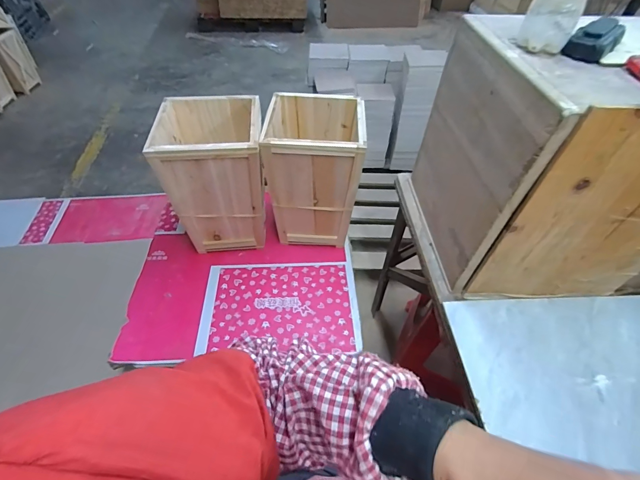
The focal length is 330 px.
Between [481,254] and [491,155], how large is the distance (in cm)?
15.9

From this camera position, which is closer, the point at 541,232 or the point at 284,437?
the point at 284,437

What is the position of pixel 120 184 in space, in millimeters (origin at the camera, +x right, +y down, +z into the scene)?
(-1202, -337, 1985)

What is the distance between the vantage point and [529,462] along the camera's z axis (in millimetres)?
173

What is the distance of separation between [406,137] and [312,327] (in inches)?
48.09

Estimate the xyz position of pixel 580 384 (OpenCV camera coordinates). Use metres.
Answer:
(0.411, 0.229, 0.520)

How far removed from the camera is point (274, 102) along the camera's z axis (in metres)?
0.87

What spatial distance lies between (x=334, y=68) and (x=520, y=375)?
154.2 cm

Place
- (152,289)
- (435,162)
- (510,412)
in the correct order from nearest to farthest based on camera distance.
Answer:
(510,412) < (435,162) < (152,289)

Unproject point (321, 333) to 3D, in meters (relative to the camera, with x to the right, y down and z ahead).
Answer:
(0.003, 0.242, 0.851)

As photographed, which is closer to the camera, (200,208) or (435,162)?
(435,162)

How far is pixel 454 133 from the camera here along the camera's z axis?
0.60 metres

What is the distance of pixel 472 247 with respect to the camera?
0.55 metres

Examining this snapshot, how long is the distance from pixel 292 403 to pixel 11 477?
18.5 cm

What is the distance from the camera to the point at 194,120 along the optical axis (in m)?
0.90

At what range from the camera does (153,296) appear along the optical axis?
908 millimetres

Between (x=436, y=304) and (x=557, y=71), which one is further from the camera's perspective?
(x=436, y=304)

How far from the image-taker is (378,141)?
174.3 centimetres

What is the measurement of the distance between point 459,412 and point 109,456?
0.20 metres

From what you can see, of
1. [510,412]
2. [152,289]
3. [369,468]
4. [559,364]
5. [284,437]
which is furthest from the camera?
[152,289]

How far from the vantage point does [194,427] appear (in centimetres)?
18.0

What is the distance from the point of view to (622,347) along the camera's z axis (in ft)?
1.84

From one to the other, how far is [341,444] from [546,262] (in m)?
0.48
